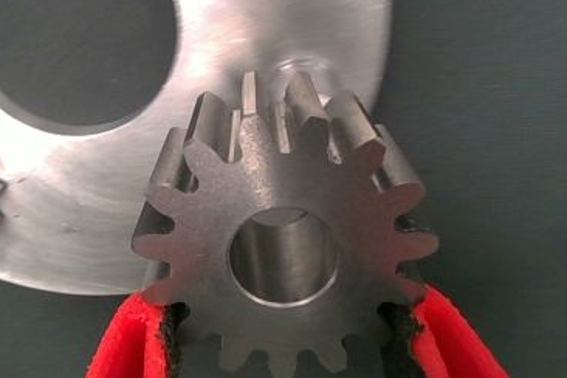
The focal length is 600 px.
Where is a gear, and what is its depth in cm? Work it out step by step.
Pixel: (247, 202)
Edge pixels: (188, 335), (373, 127)
Span in pixels = √((373 − 188)² + (335 − 127)²) = 278 px
Physical span ≈ 3.9 cm
Distance = focal length × physical span ÷ span in pixels = 600 × 3.9 ÷ 278 = 8.4 cm
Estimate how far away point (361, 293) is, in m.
0.082
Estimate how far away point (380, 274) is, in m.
0.081
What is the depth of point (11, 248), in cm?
14.6
